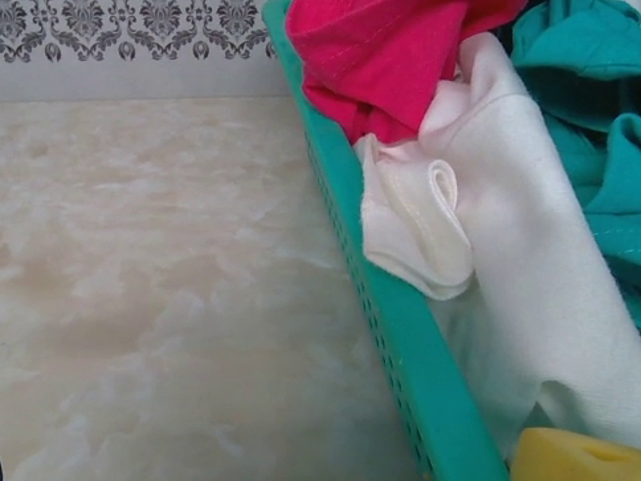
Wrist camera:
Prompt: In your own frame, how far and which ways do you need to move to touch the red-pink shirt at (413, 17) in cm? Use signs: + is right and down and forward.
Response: 4.9, -7.0, 10.6

